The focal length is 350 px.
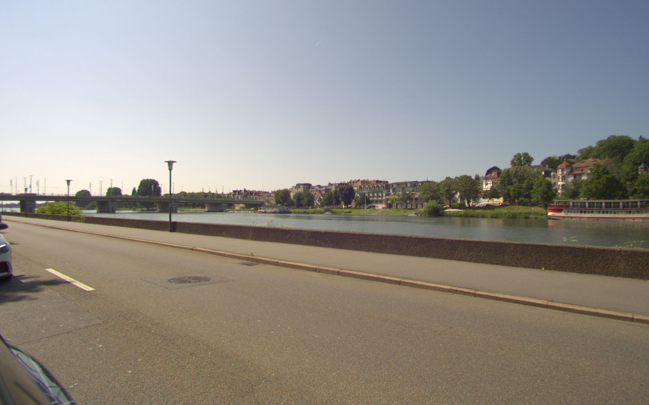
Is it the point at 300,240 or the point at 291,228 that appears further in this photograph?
the point at 291,228

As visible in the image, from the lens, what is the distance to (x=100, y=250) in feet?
40.3

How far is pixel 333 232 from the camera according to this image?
12.1 metres

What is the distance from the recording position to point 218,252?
1152 centimetres

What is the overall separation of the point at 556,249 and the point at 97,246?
51.2ft

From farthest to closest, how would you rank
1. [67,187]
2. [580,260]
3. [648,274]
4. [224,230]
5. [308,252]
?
[67,187]
[224,230]
[308,252]
[580,260]
[648,274]

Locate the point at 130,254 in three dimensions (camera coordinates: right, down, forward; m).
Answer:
(-6.41, 1.66, 11.40)

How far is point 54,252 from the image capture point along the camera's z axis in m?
11.5

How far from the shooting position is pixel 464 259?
30.1 ft

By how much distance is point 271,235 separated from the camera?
1409 centimetres

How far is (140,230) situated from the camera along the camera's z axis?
22.2 metres

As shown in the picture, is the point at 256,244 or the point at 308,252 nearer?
the point at 308,252

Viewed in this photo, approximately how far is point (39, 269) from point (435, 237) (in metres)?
9.94

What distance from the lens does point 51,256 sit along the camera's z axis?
10.5 m

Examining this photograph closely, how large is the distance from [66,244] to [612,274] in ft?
58.9

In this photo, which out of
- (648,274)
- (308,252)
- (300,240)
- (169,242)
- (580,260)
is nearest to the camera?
(648,274)

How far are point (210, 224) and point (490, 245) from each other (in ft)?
43.7

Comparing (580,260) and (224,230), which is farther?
(224,230)

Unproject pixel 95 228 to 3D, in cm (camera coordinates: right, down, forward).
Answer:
(-1671, 182, 2511)

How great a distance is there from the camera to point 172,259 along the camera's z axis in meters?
10.4

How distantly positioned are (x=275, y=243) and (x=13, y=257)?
8.13 metres

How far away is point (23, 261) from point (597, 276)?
13.9m

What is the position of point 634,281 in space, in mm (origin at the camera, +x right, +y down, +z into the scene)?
(5926, 1465, 6843)
